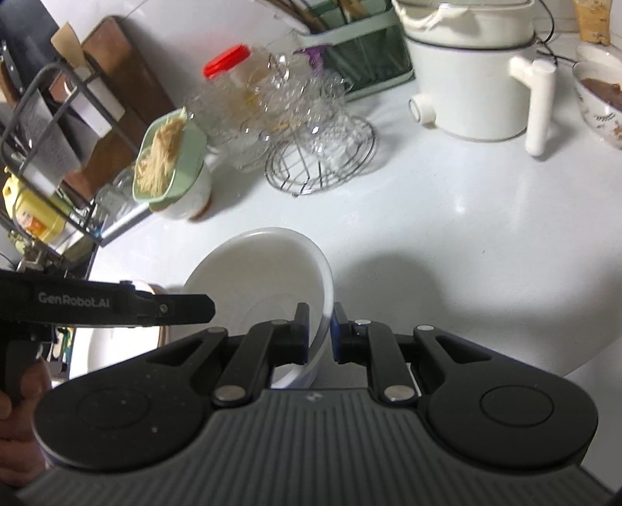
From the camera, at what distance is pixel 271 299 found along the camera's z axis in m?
0.19

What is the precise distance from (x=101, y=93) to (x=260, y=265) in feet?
1.48

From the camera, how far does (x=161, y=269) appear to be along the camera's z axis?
413 millimetres

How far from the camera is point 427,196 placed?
0.984 feet

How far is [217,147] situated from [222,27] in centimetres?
24.7

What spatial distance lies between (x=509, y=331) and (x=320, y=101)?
0.29 meters

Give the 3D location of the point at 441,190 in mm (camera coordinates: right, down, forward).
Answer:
(141, -54, 297)

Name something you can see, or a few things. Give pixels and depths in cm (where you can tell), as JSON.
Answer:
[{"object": "white counter", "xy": [447, 241], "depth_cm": 26.3}, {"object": "wire rack", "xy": [319, 164]}]

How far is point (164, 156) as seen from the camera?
323 millimetres

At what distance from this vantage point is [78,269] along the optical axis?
665mm

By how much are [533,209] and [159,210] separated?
0.48 m

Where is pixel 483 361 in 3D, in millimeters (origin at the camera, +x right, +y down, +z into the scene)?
(49, 35, 68)

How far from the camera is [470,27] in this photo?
18.9 cm

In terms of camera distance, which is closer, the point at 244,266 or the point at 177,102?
the point at 244,266

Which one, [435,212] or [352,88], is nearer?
[435,212]

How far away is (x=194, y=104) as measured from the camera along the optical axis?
0.35m

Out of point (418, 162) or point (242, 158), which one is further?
point (242, 158)

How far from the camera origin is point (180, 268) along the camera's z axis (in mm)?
394
